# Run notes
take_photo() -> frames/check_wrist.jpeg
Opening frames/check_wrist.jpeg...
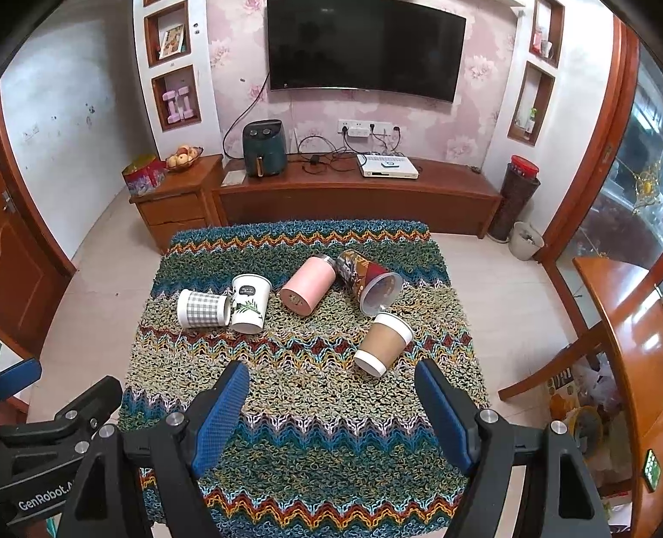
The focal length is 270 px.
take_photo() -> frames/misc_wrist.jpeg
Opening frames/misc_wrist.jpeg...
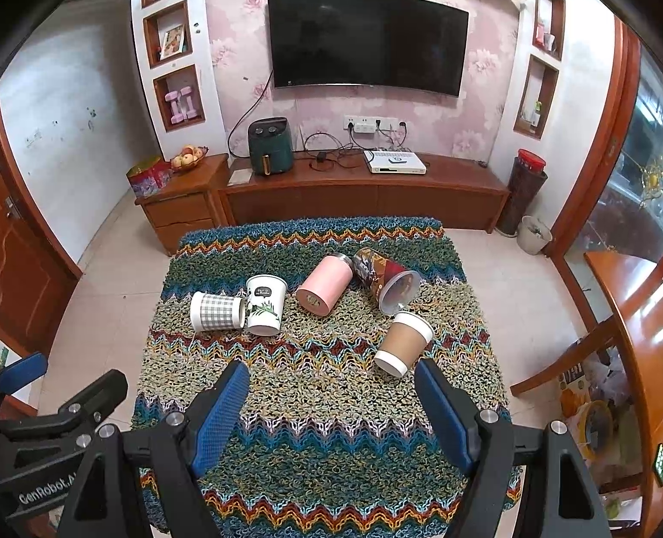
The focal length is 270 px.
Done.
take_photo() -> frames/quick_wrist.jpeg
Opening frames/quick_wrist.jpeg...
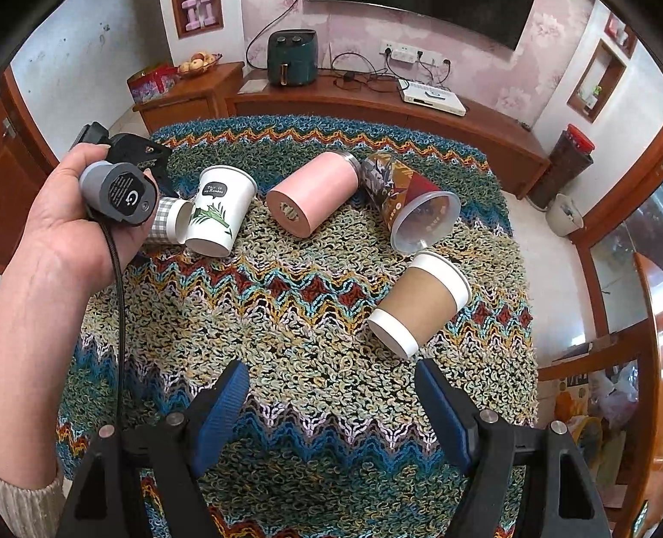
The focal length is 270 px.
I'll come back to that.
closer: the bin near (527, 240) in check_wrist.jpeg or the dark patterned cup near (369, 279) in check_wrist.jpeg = dark patterned cup
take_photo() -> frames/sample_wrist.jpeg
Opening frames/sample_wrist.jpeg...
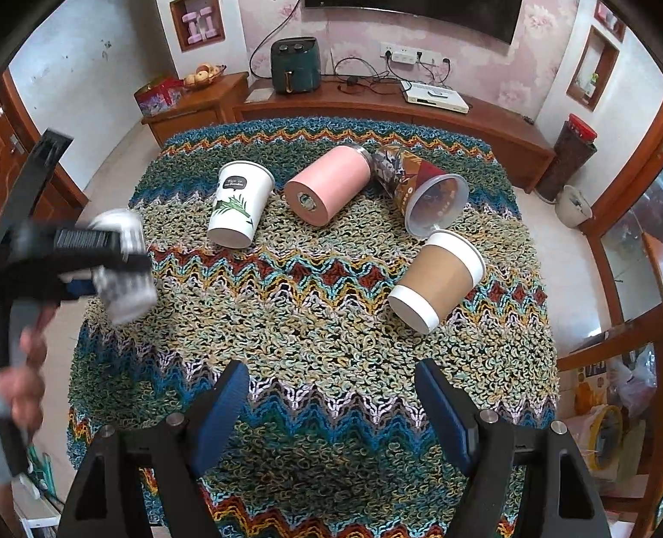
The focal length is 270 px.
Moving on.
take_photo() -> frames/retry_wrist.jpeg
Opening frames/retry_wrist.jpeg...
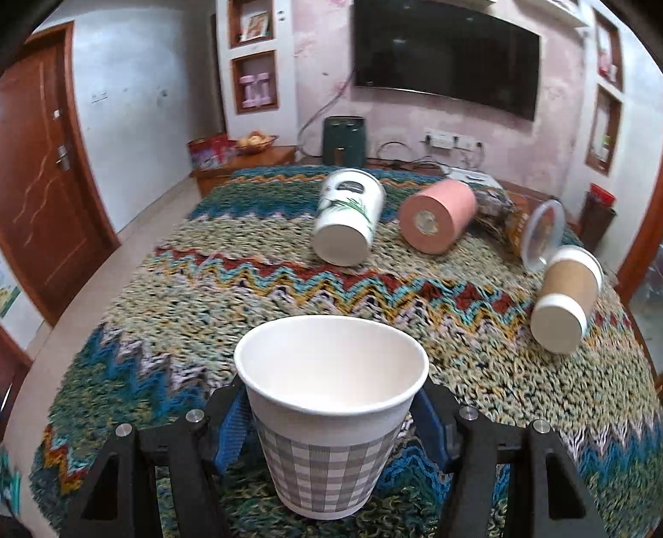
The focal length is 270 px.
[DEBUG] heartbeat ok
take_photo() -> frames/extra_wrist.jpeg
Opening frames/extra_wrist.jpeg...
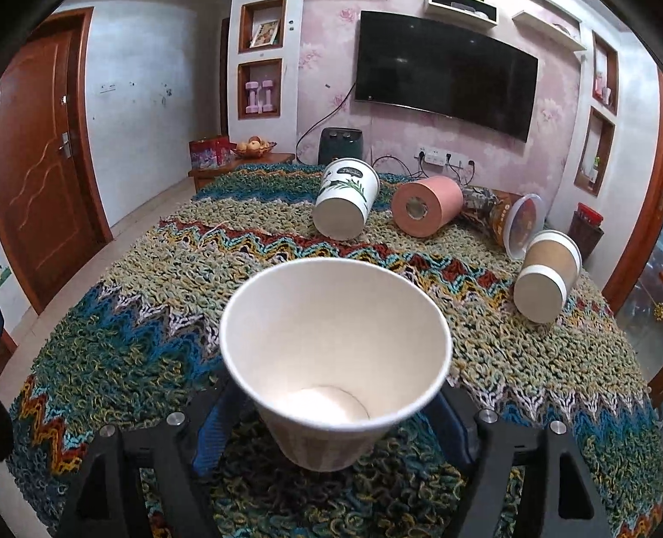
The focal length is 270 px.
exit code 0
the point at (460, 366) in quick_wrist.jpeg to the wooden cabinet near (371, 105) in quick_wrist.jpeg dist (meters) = 1.2
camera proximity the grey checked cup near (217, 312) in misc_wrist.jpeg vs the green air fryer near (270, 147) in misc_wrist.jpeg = grey checked cup
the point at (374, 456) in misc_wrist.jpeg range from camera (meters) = 0.3
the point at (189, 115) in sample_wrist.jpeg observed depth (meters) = 1.0
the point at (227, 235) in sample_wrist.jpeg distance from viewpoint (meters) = 0.3
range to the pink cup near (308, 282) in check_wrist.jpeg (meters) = 0.4
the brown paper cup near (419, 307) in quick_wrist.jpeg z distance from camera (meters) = 0.2
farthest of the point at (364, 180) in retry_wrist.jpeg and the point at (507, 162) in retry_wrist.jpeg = point at (507, 162) in retry_wrist.jpeg
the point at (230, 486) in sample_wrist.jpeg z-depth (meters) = 0.2
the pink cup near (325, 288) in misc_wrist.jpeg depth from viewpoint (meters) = 0.4
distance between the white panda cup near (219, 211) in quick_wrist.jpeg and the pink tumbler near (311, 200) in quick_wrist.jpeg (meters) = 0.1
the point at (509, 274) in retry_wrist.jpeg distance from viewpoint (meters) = 0.2
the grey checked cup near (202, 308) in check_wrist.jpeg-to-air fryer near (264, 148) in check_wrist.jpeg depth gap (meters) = 0.8
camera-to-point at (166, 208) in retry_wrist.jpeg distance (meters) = 2.0
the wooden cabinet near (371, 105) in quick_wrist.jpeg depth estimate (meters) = 1.0
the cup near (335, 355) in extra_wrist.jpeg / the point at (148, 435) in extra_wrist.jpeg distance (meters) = 0.1
